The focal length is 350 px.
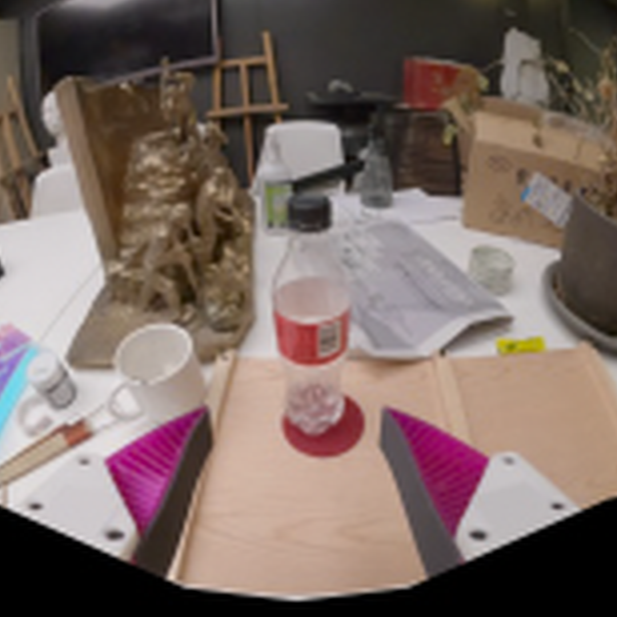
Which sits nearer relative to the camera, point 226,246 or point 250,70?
point 226,246

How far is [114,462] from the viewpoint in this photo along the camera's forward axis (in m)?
0.097

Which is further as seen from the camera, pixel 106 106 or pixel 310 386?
pixel 106 106

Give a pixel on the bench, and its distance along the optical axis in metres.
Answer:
(570,418), 0.328 metres

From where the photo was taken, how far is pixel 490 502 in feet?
0.251

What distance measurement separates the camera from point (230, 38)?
5.553 ft

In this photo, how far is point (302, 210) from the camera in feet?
0.727

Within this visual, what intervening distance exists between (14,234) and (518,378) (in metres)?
1.440

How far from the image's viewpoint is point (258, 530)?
0.272 m

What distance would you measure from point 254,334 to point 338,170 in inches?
48.80

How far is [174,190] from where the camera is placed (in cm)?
49.2

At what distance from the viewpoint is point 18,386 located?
0.367 meters

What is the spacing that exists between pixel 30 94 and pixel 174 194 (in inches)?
110.99

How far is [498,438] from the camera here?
0.330 m

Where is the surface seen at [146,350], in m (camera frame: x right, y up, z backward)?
(-0.188, -0.052, -0.375)

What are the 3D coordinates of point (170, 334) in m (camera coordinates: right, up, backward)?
(-0.154, -0.031, -0.370)

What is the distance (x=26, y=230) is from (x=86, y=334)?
0.841 meters

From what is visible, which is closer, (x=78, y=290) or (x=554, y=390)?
(x=554, y=390)
